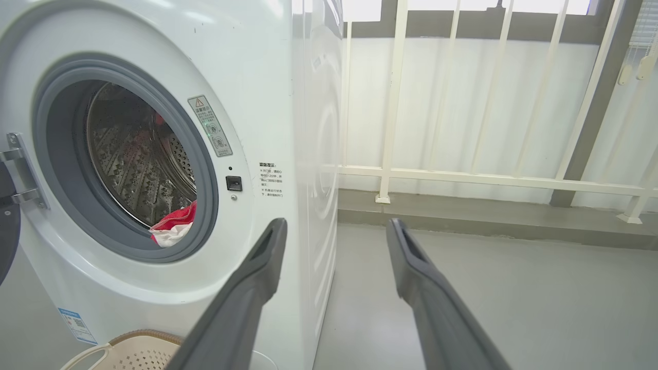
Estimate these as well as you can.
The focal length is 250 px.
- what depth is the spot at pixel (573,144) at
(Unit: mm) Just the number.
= 1032
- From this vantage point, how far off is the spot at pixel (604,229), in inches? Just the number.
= 38.7
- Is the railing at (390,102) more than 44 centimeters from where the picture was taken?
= yes
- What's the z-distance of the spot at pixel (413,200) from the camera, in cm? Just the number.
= 123.1
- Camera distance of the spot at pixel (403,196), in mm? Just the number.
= 1273
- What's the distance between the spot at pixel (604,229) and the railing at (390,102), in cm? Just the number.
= 104.3
